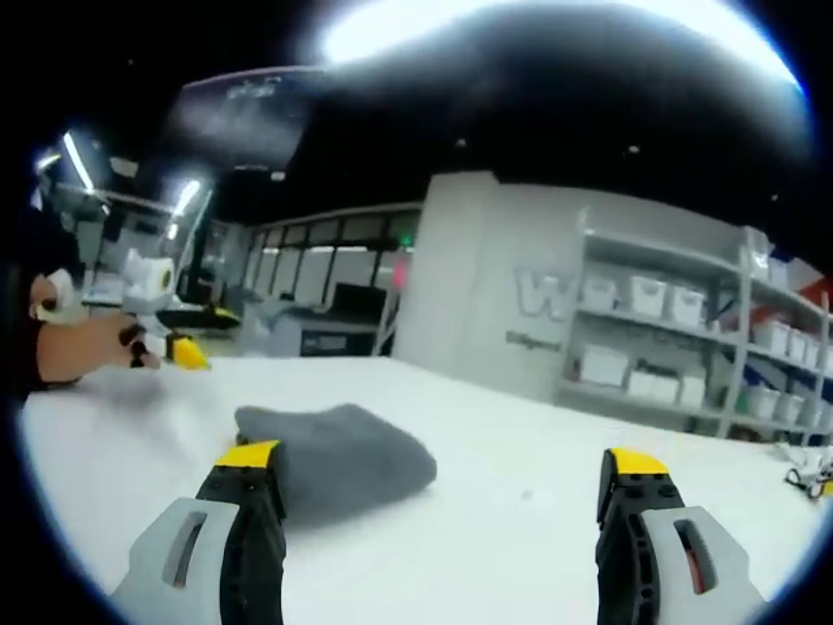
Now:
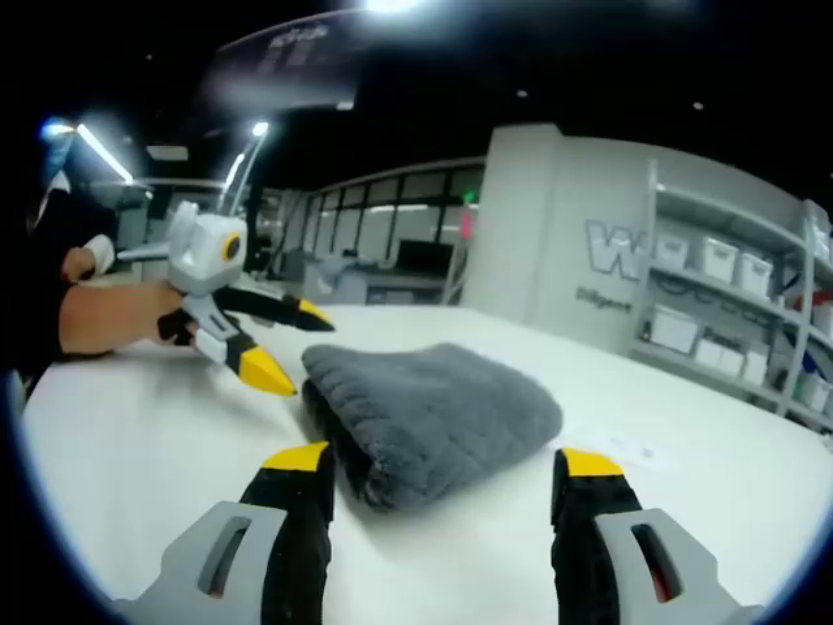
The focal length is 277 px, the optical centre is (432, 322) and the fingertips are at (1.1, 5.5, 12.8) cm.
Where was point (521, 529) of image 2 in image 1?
[396, 555]
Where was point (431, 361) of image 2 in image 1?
[333, 421]
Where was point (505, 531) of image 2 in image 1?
[383, 556]
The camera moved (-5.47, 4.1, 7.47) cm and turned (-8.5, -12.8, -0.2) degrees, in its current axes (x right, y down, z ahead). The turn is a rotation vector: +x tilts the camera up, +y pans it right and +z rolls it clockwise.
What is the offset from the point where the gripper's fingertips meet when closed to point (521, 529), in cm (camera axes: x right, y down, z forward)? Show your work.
In image 1: (396, 555)
Lens distortion: too large to triangulate
Depth by eye: about 13.8 cm
Right of the camera: about 5.9 cm
Down from the camera: about 13.7 cm
From the fingertips = (right, down, depth) - fingertips = (5.9, 13.7, 13.8) - (1.1, 5.5, 12.8) = (4.8, 8.2, 1.0) cm
Would the fingertips close on that exact spot? no
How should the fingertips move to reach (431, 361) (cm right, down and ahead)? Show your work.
In image 1: (333, 421)
Lens distortion: too large to triangulate
Depth by eye: about 26.3 cm
Right of the camera = (x - centre x) * depth / focal length = (431 - 432) * 26.3 / 277 = -0.1 cm
Down from the camera = (y - centre y) * depth / focal length = (361 - 322) * 26.3 / 277 = 3.7 cm
From the fingertips = (right, down, depth) - fingertips = (-0.1, 3.7, 26.3) - (1.1, 5.5, 12.8) = (-1.2, -1.8, 13.5) cm
Would the fingertips close on that exact spot? no
